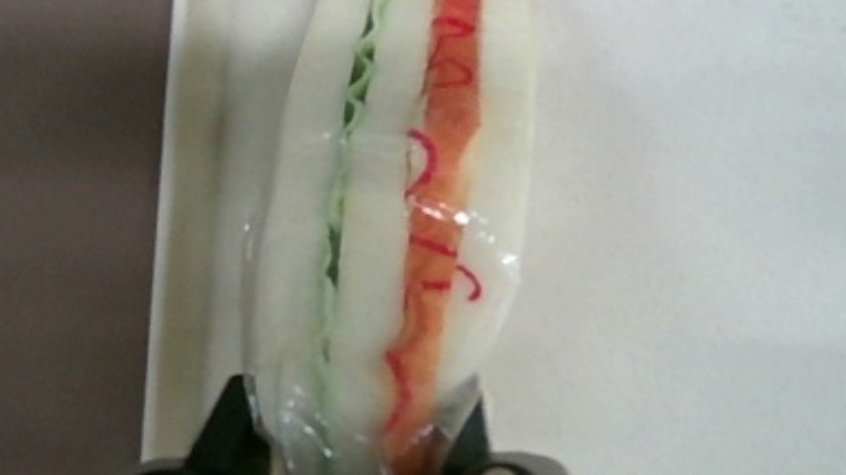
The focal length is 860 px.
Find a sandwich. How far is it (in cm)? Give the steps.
Location: (389, 252)
Edges: (254, 287), (507, 311)
Size in pixels = sqrt((507 - 254)^2 + (311 - 287)^2) = 254 px
Actual size: about 4.2 cm
Depth = focal length * actual size / size in pixels = 860 * 4.2 / 254 = 14.2 cm
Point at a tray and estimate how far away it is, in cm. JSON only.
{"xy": [820, 252], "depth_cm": 23.1}
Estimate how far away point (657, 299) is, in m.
0.230
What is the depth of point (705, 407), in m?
0.235
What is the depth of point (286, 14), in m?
0.215
